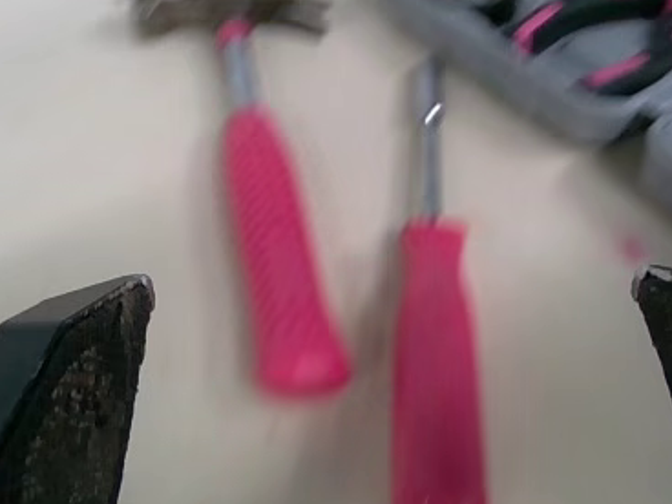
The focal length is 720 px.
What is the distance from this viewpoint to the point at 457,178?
21.9 cm

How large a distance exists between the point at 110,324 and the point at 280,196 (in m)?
0.113

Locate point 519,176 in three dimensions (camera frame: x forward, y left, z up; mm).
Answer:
(221, -57, 23)

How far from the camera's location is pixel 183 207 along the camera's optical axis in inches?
8.07

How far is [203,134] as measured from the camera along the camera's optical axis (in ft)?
0.742

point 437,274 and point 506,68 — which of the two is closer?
point 437,274

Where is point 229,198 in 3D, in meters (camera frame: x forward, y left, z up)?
(0.209, 0.031, 0.016)

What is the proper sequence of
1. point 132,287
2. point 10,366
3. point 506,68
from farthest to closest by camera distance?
point 506,68 > point 132,287 > point 10,366

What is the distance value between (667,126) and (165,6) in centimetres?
17.8

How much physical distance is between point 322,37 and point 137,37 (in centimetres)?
6.8

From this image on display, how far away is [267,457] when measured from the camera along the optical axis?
0.157 m

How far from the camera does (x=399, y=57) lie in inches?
10.14

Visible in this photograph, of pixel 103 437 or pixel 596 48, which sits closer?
pixel 103 437

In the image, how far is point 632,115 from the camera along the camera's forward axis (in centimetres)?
22.3

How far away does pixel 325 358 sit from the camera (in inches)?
6.57

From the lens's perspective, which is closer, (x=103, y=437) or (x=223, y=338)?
(x=103, y=437)

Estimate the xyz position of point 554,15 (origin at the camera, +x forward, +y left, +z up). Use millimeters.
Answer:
(252, -78, 84)

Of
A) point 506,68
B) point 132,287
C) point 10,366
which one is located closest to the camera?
point 10,366

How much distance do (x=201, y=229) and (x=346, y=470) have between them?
0.260 ft

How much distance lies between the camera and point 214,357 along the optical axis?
17.3cm

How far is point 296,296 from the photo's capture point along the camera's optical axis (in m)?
0.176

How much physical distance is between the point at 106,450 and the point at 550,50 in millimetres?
222

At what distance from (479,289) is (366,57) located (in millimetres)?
106
